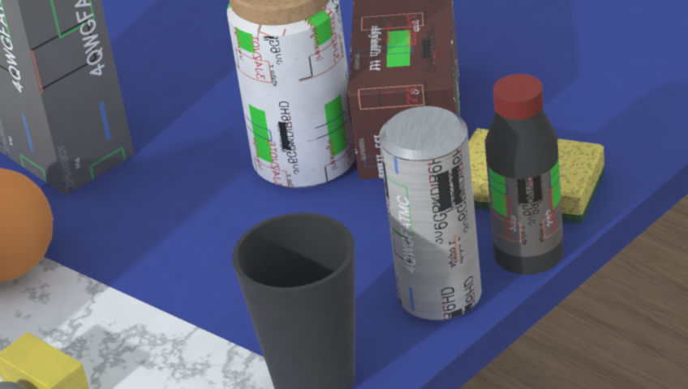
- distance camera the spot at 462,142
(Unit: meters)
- 1.16 m
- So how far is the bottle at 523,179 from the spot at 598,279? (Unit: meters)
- 1.13 m
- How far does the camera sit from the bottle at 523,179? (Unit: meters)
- 1.21 m
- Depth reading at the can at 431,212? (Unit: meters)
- 1.17 m
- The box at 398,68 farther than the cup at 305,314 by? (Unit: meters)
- 0.21 m
